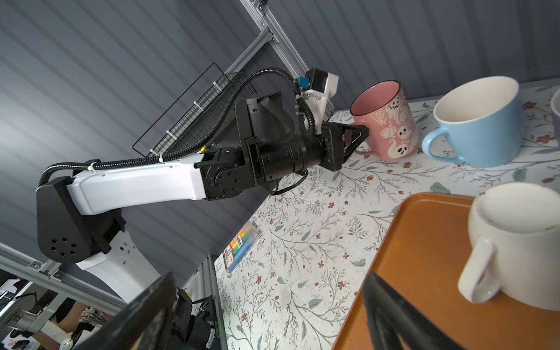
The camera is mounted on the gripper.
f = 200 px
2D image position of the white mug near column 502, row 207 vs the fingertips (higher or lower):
higher
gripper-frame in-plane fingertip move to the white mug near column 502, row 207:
21.4 centimetres right, 2.1 centimetres down
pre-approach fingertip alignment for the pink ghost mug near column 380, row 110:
18.6 centimetres right, 2.5 centimetres up
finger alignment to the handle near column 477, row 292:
21.8 centimetres right, 11.1 centimetres down
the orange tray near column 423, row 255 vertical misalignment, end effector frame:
14.3 centimetres down
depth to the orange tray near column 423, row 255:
28.3 centimetres
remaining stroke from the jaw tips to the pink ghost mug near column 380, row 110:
26.6 centimetres
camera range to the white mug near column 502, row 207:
17.8 centimetres
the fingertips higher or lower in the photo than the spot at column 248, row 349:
higher
